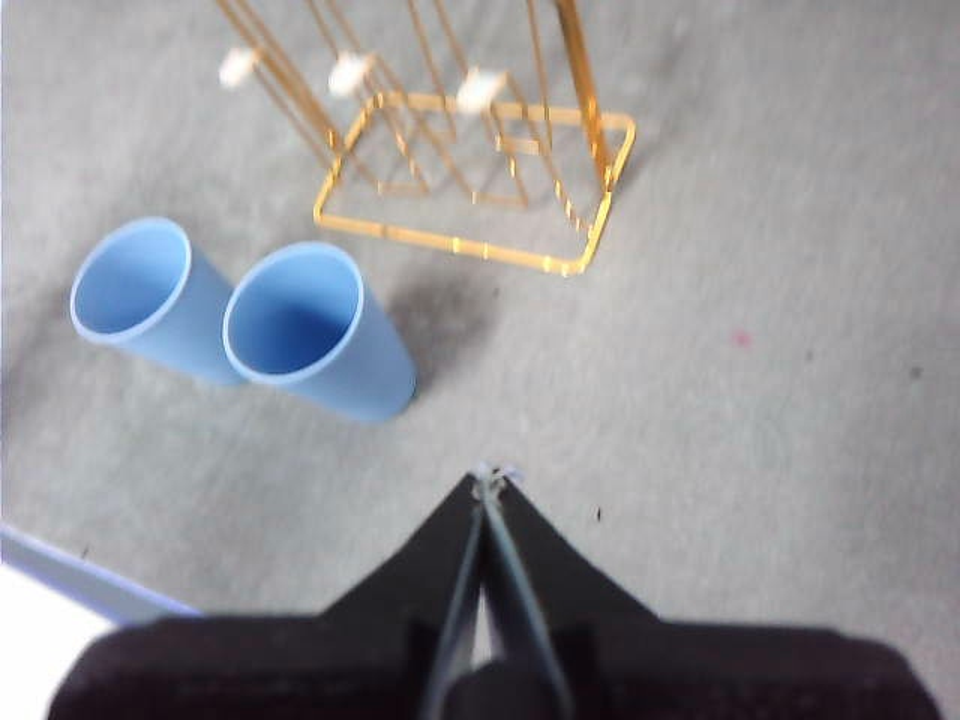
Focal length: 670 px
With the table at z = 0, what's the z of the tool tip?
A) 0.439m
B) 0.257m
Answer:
B)
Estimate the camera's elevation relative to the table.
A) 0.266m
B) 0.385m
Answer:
B)
